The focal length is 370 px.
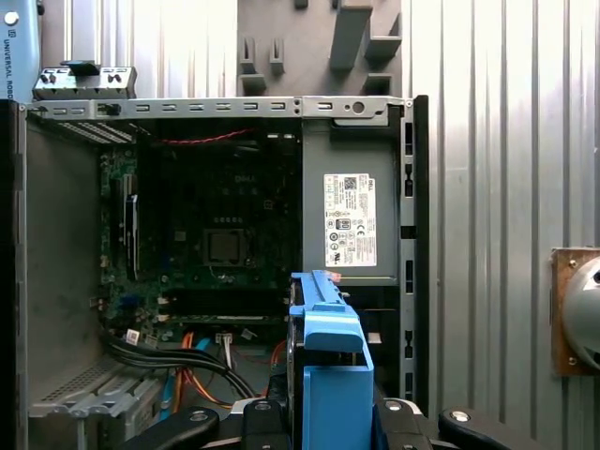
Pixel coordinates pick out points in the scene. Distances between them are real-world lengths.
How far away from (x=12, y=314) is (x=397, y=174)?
13.26 inches

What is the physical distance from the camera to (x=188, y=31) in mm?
472

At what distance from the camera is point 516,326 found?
46.4 centimetres

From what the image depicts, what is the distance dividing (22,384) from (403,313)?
0.320 metres

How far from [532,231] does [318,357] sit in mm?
460

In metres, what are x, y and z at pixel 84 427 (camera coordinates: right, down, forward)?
(-0.186, 0.171, 0.317)

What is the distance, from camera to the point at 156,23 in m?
0.473

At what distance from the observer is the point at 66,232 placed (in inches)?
15.47

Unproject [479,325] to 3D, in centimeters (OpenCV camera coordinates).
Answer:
(22.6, 12.1, 46.5)

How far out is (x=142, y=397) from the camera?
358mm

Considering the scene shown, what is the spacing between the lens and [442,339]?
46.6cm

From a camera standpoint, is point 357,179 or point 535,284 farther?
point 535,284

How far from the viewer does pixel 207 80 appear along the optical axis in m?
0.471

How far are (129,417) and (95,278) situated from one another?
7.33 inches

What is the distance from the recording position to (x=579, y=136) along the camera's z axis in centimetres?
46.3

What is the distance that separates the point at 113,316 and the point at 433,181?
0.430 meters

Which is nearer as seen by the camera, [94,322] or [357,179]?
[357,179]

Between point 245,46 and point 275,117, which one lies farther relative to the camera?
point 245,46

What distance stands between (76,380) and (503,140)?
1.863 feet

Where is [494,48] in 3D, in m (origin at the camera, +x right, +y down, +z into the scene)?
(0.247, -0.231, 0.466)

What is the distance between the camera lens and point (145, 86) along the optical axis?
47.2 cm
